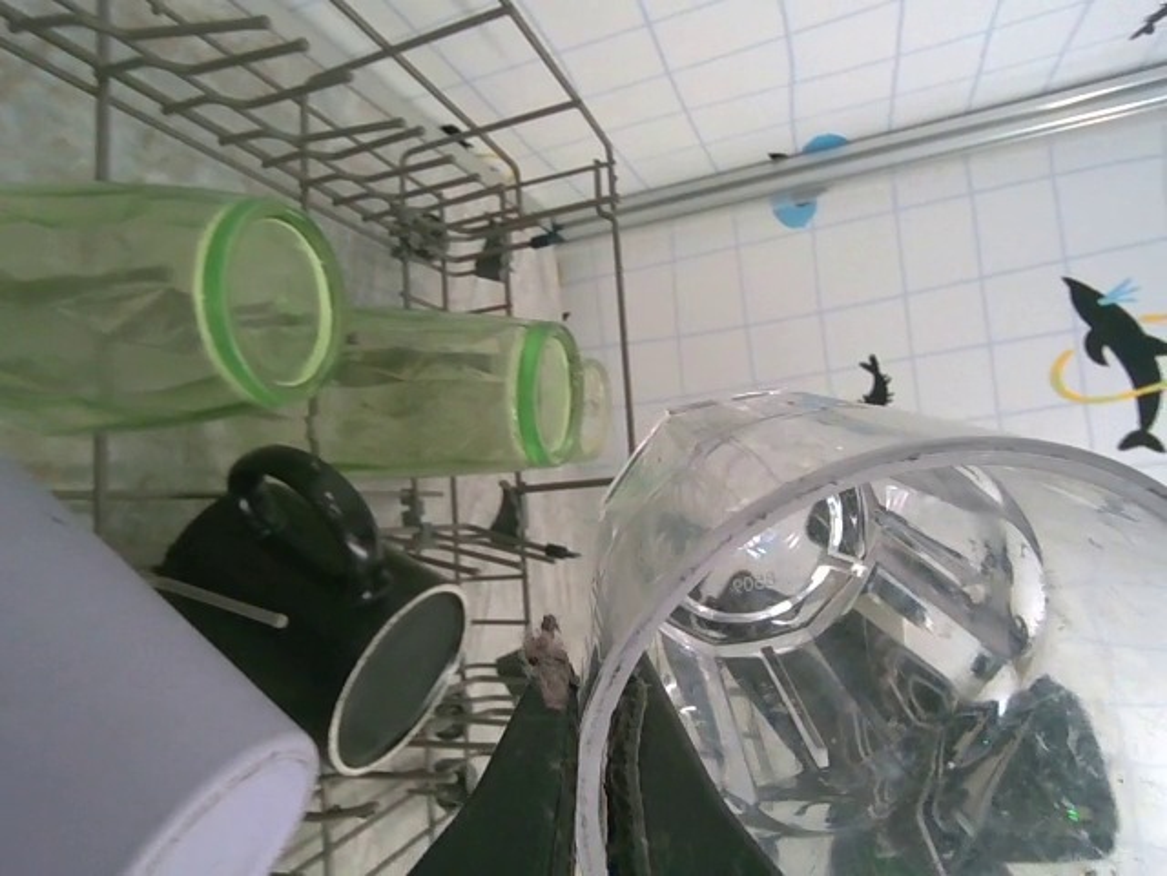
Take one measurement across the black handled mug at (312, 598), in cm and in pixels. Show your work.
Real size ~ 12.2 cm
Endpoints: (213, 503), (431, 711)
Size in pixels = sqrt((431 - 213)**2 + (711 - 503)**2) = 301 px
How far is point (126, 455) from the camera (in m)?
0.30
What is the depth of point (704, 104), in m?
0.66
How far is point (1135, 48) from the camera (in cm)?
63.4
